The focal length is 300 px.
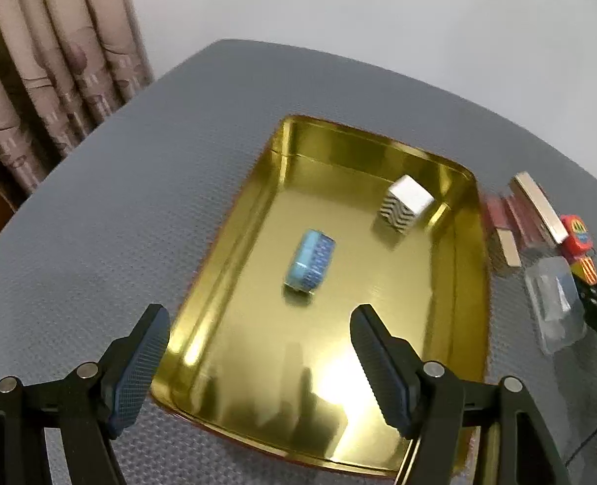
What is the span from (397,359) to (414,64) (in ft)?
1.636

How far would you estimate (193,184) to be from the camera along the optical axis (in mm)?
311

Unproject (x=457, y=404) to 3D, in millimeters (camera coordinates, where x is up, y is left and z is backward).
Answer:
(-41, -42, -61)

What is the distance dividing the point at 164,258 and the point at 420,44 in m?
0.479

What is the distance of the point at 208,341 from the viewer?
0.206 metres

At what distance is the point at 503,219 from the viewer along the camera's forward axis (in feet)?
0.838

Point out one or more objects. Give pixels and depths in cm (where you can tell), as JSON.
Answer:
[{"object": "zigzag-patterned white cube", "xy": [404, 203], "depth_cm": 24.1}, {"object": "small blue case", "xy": [310, 260]}, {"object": "gold toffee tin", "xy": [465, 288]}]

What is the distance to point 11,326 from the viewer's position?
19.3cm

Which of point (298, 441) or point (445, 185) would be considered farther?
point (445, 185)

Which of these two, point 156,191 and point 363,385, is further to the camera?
point 156,191

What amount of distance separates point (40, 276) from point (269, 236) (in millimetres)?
249

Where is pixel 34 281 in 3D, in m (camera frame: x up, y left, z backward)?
(-0.047, 0.275, -0.227)

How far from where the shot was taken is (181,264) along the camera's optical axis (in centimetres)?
25.8

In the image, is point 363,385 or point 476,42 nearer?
point 363,385

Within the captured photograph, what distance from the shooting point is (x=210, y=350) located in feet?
0.672

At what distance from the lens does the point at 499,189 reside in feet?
0.990

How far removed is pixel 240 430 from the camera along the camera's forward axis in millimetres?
176

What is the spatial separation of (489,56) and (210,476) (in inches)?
24.46
